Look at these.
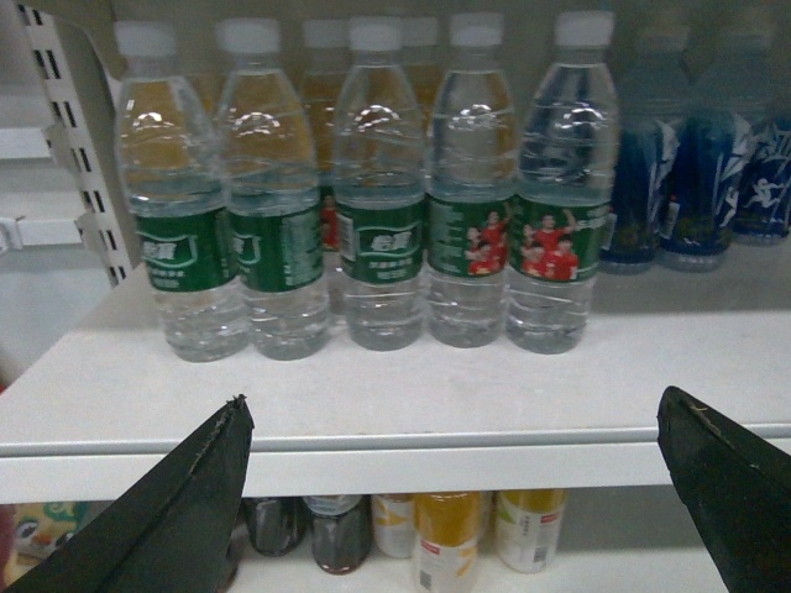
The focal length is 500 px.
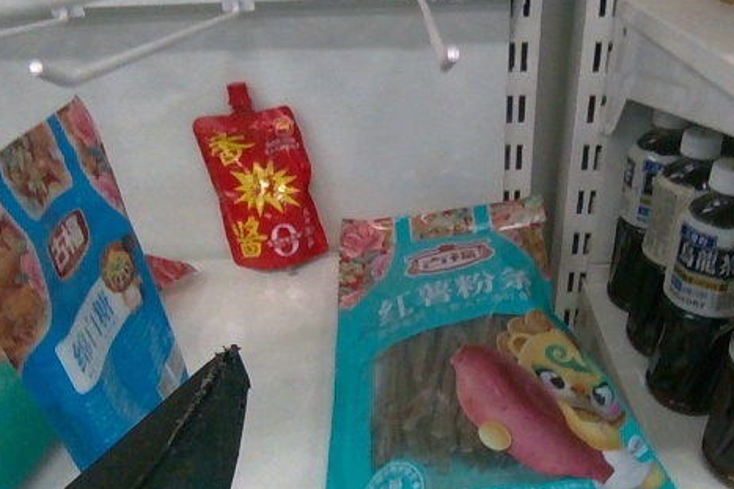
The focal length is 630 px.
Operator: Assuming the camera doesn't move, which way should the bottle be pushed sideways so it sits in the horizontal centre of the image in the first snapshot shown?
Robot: Right.
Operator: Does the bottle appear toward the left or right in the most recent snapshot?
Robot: Right.
